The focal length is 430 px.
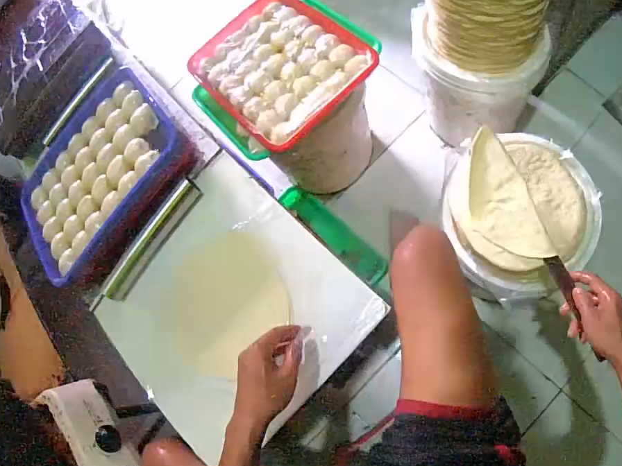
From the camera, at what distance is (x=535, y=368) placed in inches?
35.56

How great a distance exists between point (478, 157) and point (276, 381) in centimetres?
43.5

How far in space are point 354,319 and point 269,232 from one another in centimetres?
18.2

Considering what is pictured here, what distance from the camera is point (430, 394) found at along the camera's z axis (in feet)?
1.667

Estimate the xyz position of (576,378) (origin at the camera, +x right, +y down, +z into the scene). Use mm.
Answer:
(649, 373, 873)

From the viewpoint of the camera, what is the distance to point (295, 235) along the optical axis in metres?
0.633

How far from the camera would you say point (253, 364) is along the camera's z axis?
473 millimetres

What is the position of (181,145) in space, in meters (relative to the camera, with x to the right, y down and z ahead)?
(-0.218, -0.142, 0.676)

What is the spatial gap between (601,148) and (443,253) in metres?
0.778

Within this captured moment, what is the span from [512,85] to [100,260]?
84.4 cm

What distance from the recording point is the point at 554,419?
0.860 metres

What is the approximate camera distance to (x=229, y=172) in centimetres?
69.8

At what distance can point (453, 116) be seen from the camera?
0.962 metres

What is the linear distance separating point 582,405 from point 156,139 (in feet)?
3.663

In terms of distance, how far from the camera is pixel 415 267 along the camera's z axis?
56.5 cm

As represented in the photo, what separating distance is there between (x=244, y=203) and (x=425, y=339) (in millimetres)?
346

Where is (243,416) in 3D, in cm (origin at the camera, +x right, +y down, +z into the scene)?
(-8.1, 19.9, 43.9)

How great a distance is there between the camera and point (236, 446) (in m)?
0.415
